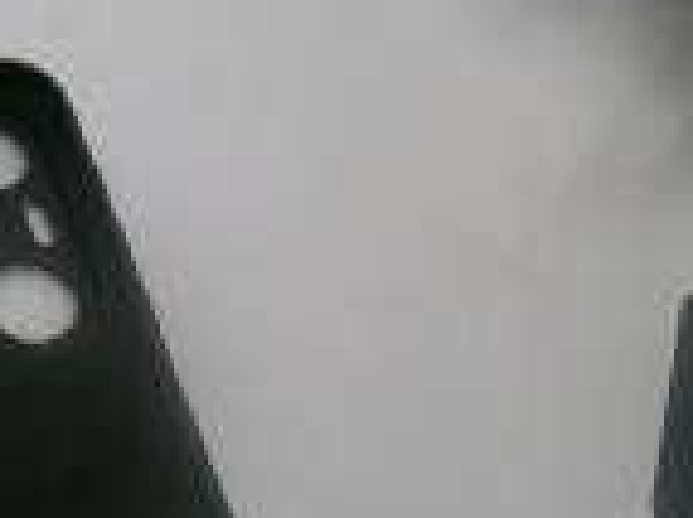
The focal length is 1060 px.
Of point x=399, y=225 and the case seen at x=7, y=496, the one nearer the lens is the case seen at x=7, y=496.
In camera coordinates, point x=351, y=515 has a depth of 20 centimetres.
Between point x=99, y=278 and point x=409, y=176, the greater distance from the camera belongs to point x=409, y=176.
